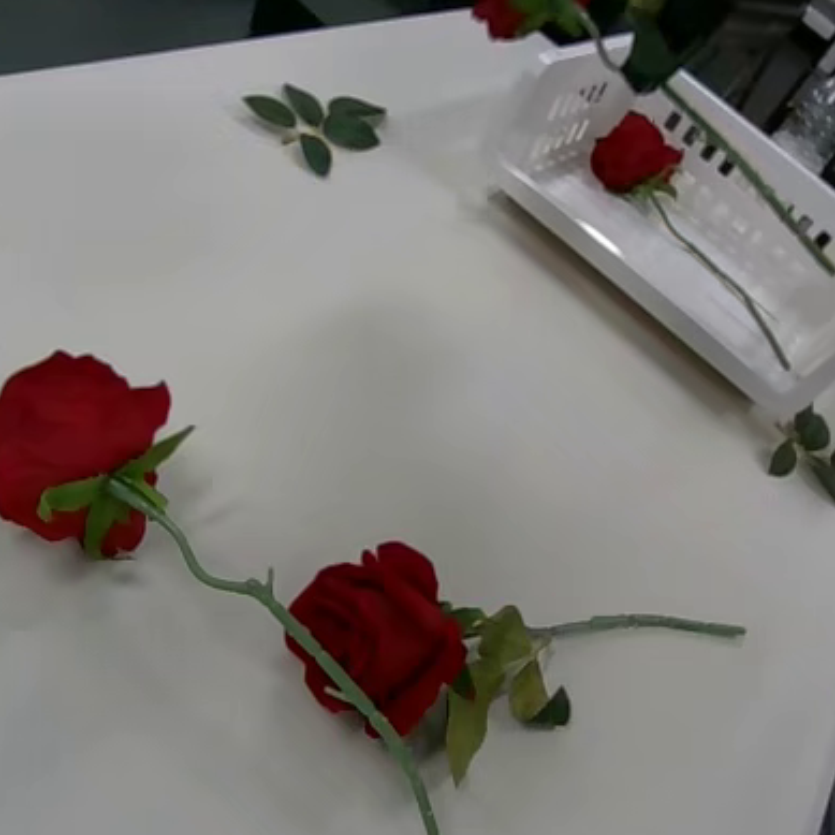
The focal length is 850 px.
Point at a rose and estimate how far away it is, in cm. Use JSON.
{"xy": [634, 153], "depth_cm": 81.4}
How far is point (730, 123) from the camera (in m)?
0.85
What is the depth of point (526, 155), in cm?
78.2
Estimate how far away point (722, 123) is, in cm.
85.9
